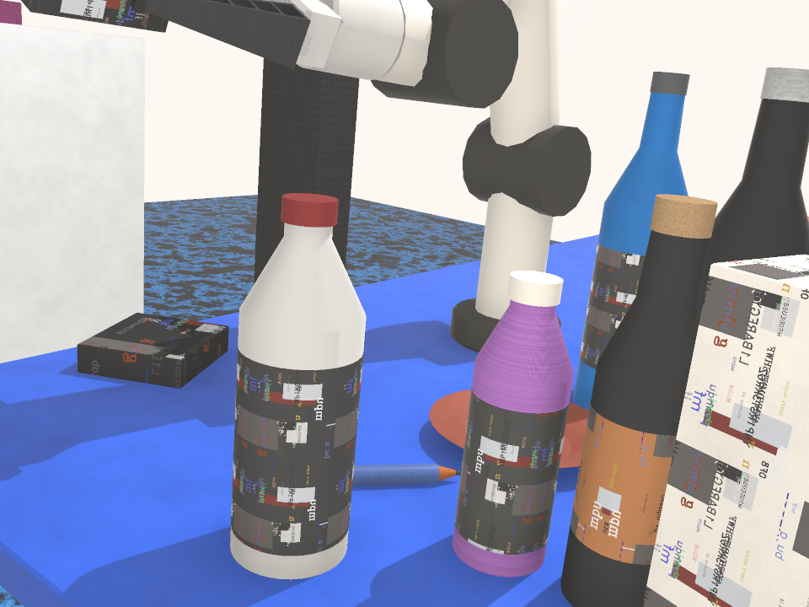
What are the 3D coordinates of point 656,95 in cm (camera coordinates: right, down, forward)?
(21.3, -17.5, 67.9)

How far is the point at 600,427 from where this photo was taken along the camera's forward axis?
42.6cm

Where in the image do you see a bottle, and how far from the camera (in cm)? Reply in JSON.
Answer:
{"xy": [297, 401], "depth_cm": 42.4}

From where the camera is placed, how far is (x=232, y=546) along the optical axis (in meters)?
0.471

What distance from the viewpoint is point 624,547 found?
42.7cm

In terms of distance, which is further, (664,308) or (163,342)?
(163,342)

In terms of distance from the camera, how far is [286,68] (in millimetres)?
1860

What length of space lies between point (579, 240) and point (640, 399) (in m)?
1.217

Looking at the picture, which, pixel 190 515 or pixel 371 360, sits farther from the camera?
pixel 371 360

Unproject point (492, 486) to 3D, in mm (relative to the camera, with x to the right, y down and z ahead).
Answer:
(51, 105, 463)

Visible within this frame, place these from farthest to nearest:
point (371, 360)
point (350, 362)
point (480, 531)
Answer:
point (371, 360), point (480, 531), point (350, 362)

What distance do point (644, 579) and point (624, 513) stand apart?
41mm

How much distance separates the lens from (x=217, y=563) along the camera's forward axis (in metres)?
0.462

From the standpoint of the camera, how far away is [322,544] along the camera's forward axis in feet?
1.494

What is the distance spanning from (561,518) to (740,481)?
238 millimetres

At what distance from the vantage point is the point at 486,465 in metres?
0.462

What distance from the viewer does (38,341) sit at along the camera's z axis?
1.750 meters

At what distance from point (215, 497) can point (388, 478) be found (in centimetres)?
11.8
